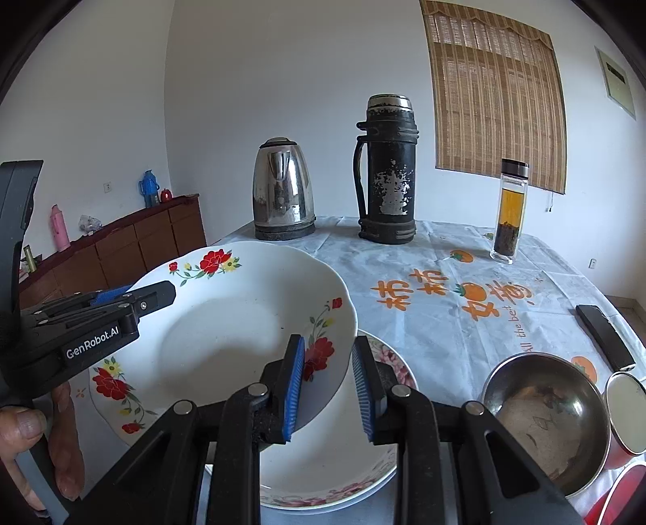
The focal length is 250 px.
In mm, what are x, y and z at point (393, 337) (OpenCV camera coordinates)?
(76, 67, 267)

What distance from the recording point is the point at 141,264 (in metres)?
1.616

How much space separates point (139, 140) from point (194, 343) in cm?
271.0

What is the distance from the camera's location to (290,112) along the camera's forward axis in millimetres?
1577

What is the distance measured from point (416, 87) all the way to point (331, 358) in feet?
6.173

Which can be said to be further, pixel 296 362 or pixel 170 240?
pixel 170 240

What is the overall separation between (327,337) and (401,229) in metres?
0.436

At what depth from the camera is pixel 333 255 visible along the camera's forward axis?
482 millimetres

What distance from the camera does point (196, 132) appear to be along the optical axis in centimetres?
184.5

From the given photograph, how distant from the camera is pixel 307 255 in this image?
18.4 centimetres

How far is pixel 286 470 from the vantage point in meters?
0.134

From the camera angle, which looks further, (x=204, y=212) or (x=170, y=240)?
(x=204, y=212)

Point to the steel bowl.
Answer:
(545,420)

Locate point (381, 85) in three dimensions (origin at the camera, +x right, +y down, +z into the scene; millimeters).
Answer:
(390, -1350, 1315)

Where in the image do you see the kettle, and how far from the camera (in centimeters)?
[283, 194], 55.3 centimeters

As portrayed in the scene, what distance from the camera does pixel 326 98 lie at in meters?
1.463

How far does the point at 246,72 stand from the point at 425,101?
1460 mm

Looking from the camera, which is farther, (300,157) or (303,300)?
(300,157)

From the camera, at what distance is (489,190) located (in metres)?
1.445
